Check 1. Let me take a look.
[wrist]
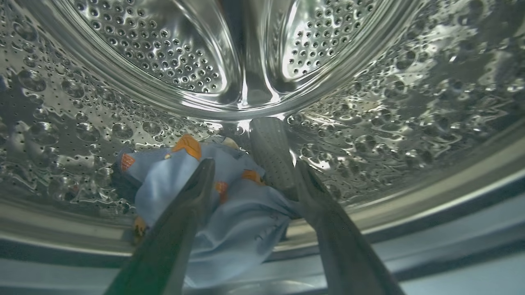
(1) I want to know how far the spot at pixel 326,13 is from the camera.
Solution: 25.5 cm
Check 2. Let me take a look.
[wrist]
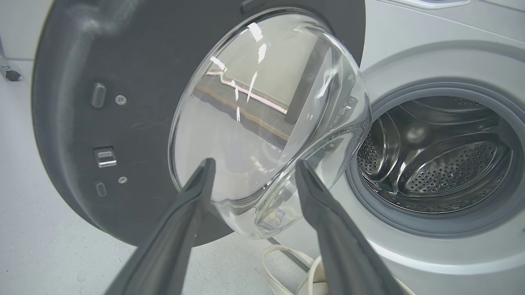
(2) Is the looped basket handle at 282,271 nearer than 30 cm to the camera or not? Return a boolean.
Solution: false
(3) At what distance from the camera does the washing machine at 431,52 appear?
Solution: 35.2 cm
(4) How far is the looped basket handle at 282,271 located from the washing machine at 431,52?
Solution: 68.1 cm
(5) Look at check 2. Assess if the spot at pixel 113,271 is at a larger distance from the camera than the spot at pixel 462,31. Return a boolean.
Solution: true
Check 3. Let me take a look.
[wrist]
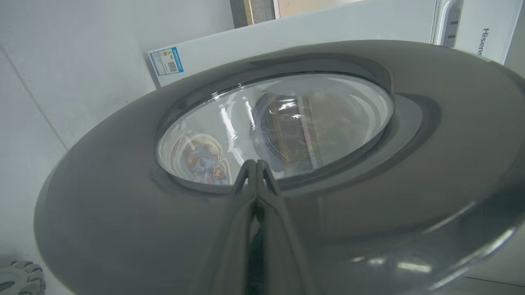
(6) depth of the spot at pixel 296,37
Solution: 41.5 cm
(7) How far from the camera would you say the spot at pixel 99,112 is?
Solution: 54.3 cm
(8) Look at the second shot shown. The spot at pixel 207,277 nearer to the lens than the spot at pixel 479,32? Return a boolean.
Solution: false
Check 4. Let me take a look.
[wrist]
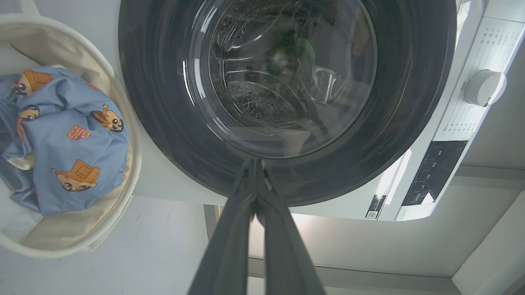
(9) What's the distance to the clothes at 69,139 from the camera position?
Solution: 23.2 cm
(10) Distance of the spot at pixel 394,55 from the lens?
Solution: 29.7 cm
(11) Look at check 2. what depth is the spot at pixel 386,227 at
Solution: 49.0 cm
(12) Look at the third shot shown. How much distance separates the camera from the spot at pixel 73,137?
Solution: 49.3 cm
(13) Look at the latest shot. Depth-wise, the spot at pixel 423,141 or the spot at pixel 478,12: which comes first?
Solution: the spot at pixel 478,12
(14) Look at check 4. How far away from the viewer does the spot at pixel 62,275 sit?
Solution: 48.0 cm
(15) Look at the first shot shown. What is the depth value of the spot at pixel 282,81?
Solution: 32.1 cm
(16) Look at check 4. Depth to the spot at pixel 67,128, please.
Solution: 22.9 cm
